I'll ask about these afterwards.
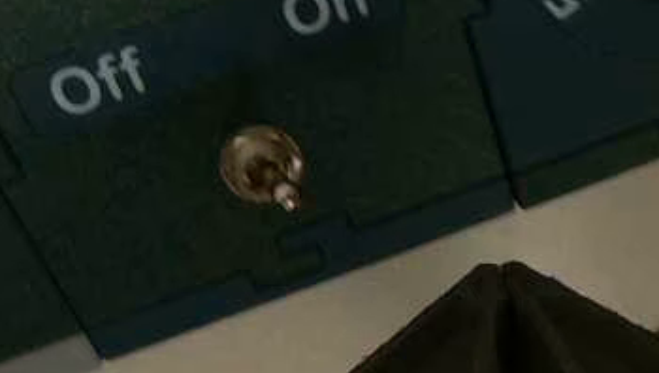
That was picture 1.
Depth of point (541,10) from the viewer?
About 6.6 inches
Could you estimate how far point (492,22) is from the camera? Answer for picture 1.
About 6.6 inches
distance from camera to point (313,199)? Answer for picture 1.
About 7.1 inches
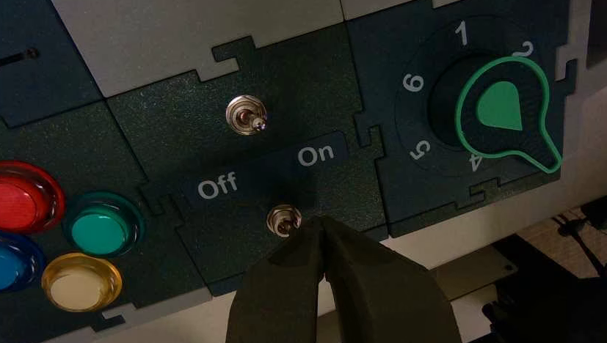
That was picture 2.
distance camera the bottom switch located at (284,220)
About 6.0 inches
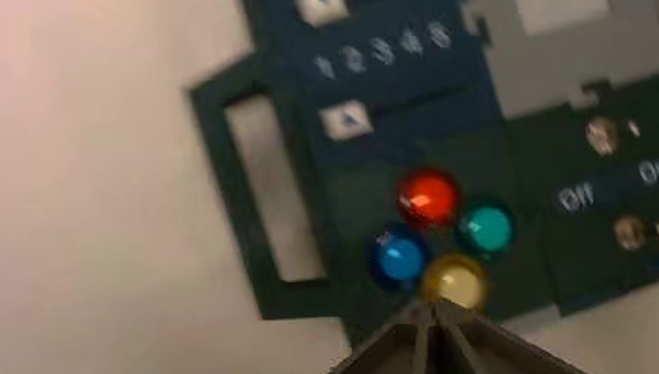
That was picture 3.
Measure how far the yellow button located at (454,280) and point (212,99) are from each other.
About 5.8 inches
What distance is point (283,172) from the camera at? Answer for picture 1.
About 6.9 inches
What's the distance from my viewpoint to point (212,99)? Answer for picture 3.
About 11.6 inches
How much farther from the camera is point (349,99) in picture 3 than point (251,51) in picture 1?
5.2 inches
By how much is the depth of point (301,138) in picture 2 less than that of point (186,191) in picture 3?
9.2 inches
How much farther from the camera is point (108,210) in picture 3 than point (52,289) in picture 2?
9.2 inches
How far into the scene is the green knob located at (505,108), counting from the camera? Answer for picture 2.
About 5.1 inches
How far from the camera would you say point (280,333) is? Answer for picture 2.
About 2.7 inches
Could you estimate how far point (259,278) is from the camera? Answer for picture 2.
About 3.2 inches
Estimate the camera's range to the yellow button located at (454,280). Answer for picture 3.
About 11.5 inches
